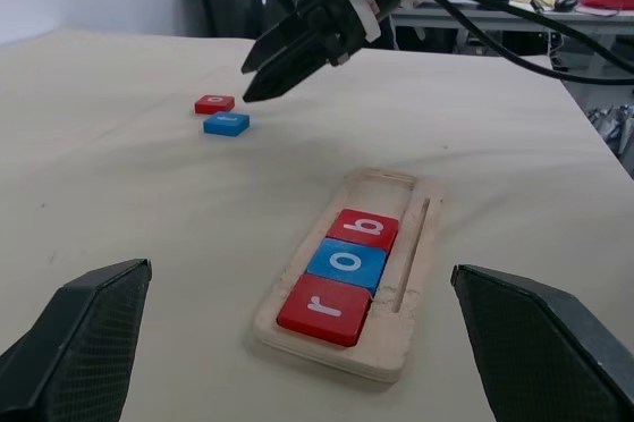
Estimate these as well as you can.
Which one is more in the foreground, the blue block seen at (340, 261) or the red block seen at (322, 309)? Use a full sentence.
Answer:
Comparing the blue block seen at (340, 261) with the red block seen at (322, 309), the nearer to the camera is the red block.
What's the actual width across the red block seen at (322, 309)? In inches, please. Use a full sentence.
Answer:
The width across the red block seen at (322, 309) works out to 1.2 inches.
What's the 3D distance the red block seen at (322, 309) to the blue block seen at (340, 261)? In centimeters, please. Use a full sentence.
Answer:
The Euclidean distance from the red block seen at (322, 309) to the blue block seen at (340, 261) measures 3.8 centimeters.
